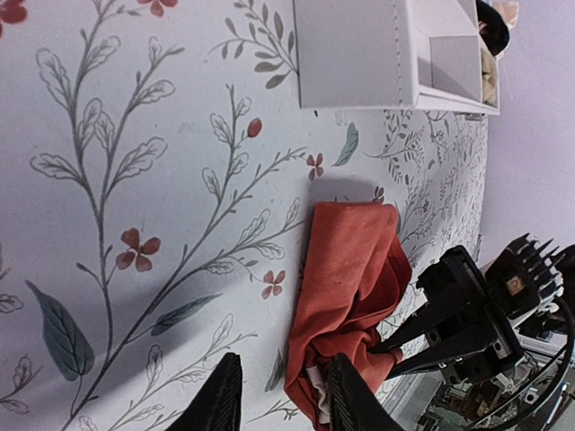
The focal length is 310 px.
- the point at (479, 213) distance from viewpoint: 22 in.
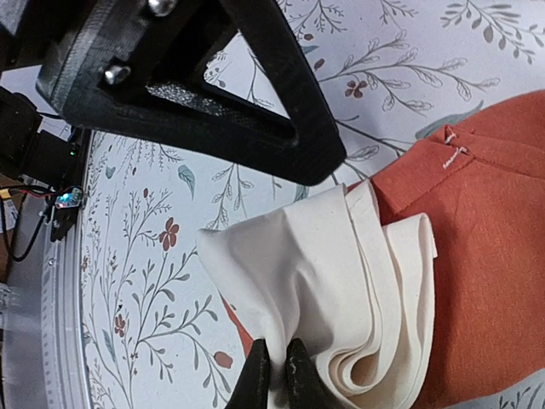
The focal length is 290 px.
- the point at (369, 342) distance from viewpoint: 3 in.
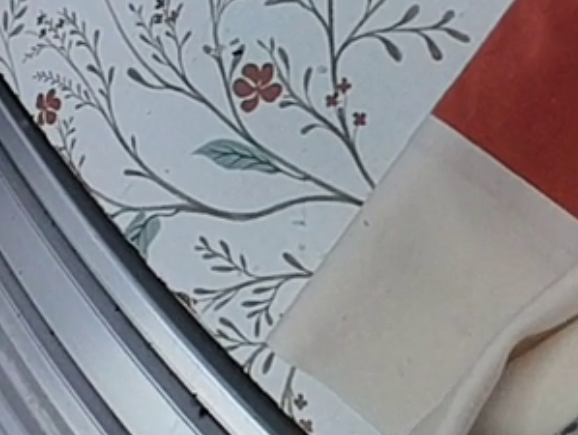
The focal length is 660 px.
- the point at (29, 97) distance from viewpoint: 10 in.
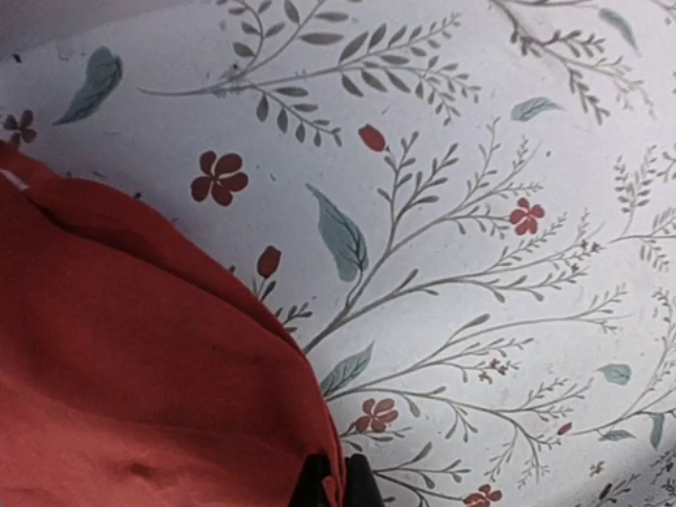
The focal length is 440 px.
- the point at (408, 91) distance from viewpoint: 5 in.
